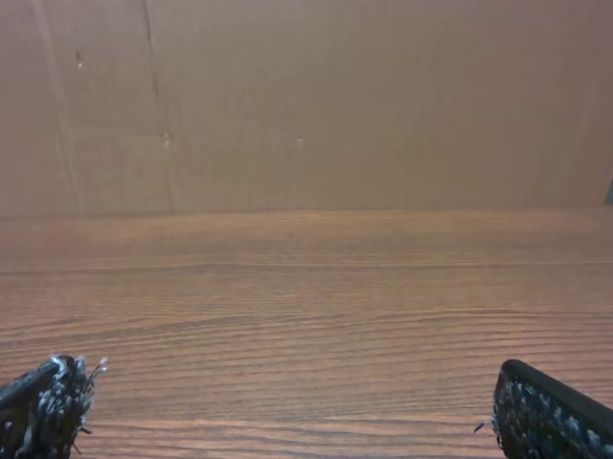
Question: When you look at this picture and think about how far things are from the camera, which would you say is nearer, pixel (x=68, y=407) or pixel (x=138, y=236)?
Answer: Pixel (x=68, y=407), I think.

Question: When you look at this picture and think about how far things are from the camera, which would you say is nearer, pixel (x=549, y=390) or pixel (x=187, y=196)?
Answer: Pixel (x=549, y=390), I think.

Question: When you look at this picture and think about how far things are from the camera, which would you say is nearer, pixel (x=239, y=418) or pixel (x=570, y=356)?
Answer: Pixel (x=239, y=418), I think.

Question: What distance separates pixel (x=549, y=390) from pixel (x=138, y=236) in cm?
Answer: My estimate is 56.0 centimeters.

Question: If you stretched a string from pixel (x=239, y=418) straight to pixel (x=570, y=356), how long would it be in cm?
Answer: About 28.1 centimeters apart.

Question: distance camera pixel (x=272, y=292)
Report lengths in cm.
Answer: It's about 44.5 centimeters away.

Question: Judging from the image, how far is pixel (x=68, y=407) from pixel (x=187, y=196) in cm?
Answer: Roughly 56.4 centimeters.

